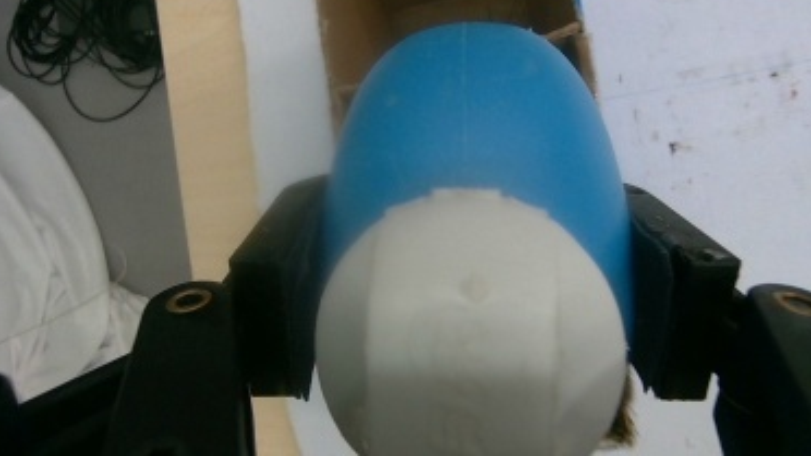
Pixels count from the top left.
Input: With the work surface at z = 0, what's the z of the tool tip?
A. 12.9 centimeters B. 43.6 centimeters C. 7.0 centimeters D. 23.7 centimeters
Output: D
